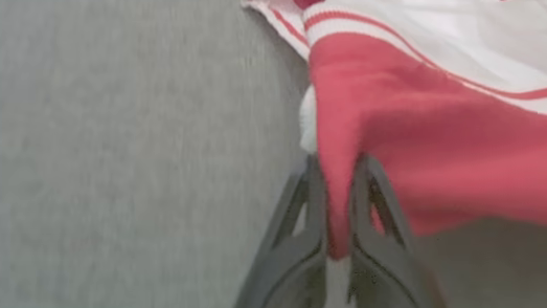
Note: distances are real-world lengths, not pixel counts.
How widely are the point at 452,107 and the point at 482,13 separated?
8.8 centimetres

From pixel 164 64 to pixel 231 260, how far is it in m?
0.088

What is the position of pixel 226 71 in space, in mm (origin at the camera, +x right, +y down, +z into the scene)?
(-18, -32, 200)

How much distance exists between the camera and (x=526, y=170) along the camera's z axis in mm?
137

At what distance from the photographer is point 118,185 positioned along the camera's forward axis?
6.37 inches

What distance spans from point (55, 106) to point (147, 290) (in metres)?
0.078

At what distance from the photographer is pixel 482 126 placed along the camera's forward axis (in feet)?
0.458

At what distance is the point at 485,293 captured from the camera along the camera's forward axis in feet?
0.481

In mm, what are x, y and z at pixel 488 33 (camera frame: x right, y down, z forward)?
(85, -48, 193)

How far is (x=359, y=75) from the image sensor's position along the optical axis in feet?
0.467

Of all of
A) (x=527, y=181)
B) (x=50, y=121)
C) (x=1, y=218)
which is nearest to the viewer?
(x=527, y=181)

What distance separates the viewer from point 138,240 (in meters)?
0.151

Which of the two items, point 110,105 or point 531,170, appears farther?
point 110,105

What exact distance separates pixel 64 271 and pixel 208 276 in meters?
0.038

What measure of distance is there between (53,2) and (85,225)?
118 mm

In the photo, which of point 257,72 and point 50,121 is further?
point 257,72

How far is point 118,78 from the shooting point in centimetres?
19.3

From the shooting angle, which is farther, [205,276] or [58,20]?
[58,20]

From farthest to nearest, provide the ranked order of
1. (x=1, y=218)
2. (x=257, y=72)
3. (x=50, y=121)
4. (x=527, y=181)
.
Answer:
(x=257, y=72), (x=50, y=121), (x=1, y=218), (x=527, y=181)

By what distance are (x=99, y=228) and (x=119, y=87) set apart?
60mm

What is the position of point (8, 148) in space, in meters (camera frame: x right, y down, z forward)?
(-0.082, -0.002, 0.169)

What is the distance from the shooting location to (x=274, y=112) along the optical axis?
0.186m

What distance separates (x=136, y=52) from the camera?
0.204 m
